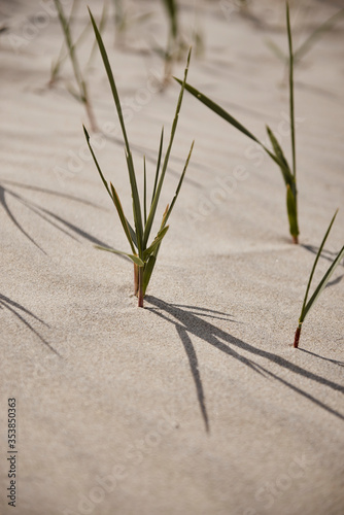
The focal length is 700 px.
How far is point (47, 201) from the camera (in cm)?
76.0
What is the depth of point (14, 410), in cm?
52.1
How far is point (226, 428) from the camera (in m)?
0.524
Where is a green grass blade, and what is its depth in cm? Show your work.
Position in the image: (126, 138)
Endpoints: (89, 8), (140, 253)
Size in pixels = sqrt((140 - 89)**2 + (253 - 8)**2) = 250 px
True size ~ 20.4 cm
Distance from the camera = focal length * true size / size in pixels = 700 * 20.4 / 250 = 57.1 cm
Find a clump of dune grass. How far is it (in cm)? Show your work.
Position in the image: (139, 207)
Endpoints: (90, 11), (141, 306)
Size in pixels = sqrt((141 - 90)**2 + (306 - 11)**2) = 299 px
True size ~ 25.1 cm
Distance from the camera = focal length * true size / size in pixels = 700 * 25.1 / 299 = 58.8 cm
